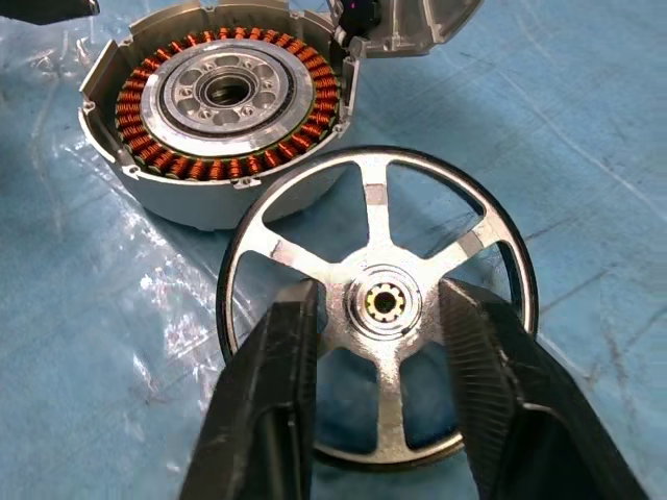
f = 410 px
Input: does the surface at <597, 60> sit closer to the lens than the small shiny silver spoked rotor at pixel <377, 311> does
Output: No.
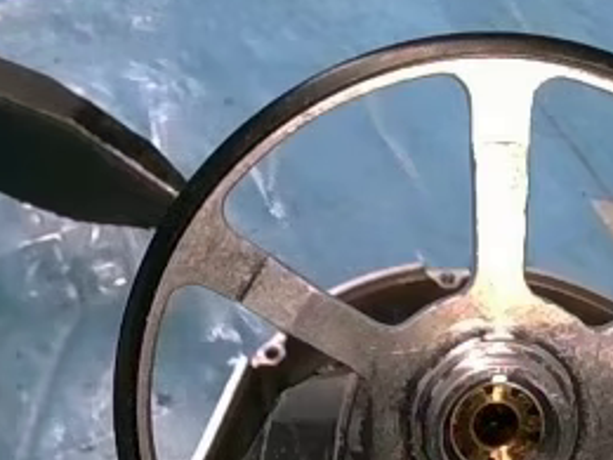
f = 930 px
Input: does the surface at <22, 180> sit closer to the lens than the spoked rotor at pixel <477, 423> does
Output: No.
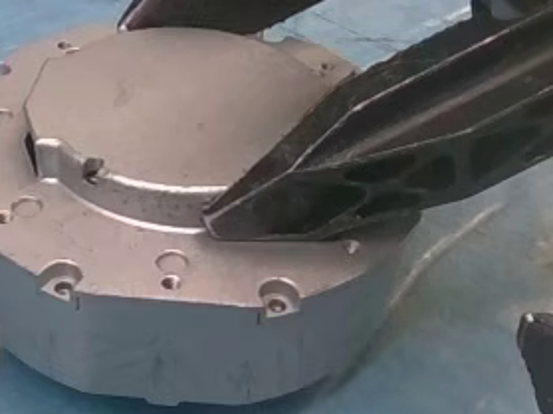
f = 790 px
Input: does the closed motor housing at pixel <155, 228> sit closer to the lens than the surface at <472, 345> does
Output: Yes.
